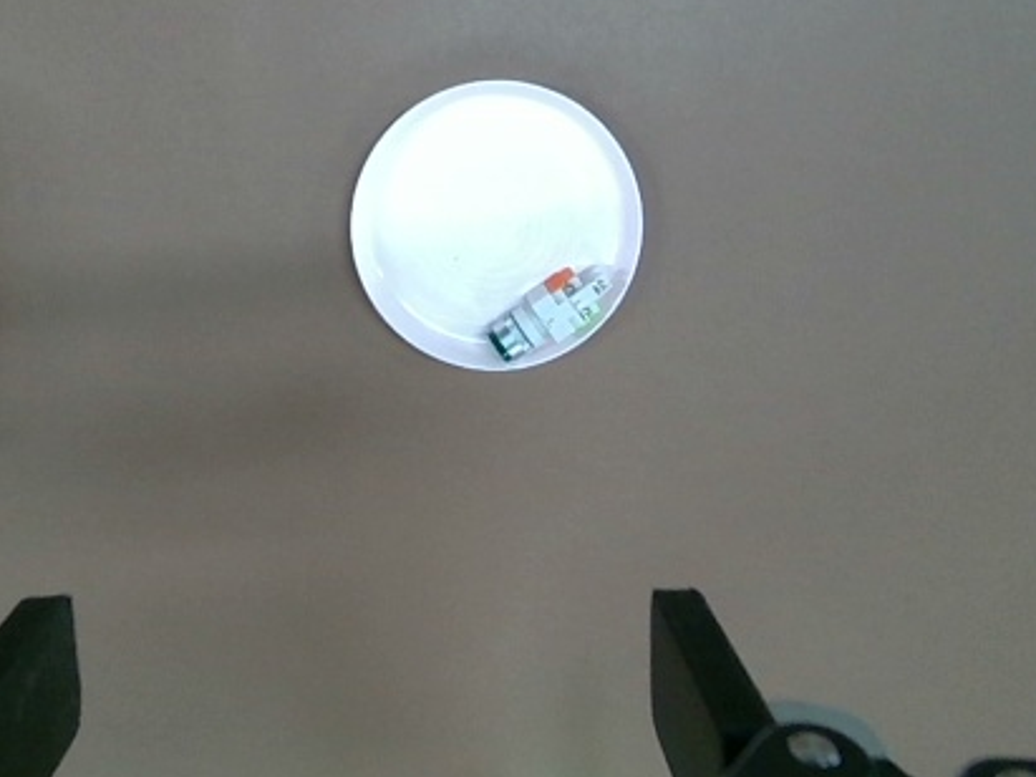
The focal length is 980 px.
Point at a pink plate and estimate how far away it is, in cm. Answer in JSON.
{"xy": [460, 203], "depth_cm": 63.0}
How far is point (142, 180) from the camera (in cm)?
63.3
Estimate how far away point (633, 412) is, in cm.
65.3
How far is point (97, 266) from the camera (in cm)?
64.1
